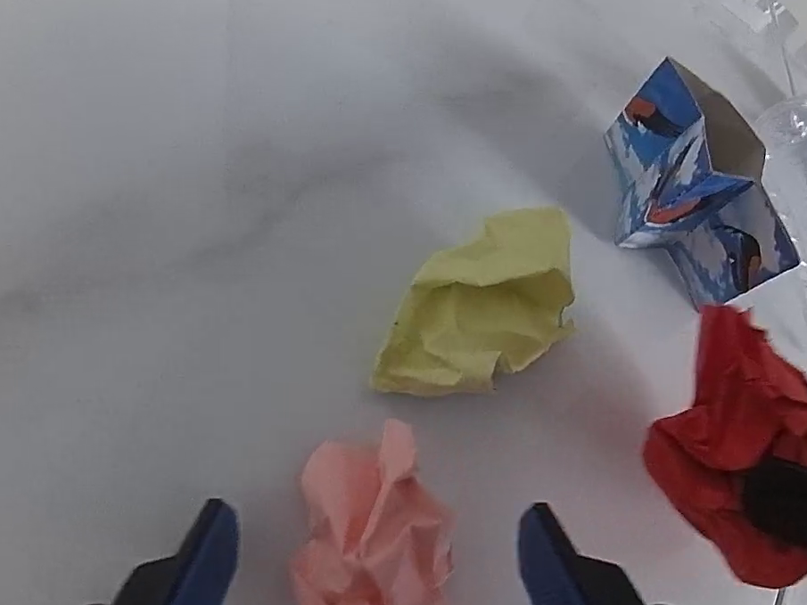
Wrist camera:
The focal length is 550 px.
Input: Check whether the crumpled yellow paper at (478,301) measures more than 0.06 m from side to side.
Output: No
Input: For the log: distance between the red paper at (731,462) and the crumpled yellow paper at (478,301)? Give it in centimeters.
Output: 7
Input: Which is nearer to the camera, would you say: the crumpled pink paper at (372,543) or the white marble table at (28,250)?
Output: crumpled pink paper
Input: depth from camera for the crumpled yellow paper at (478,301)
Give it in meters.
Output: 0.13
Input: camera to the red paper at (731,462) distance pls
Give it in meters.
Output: 0.11
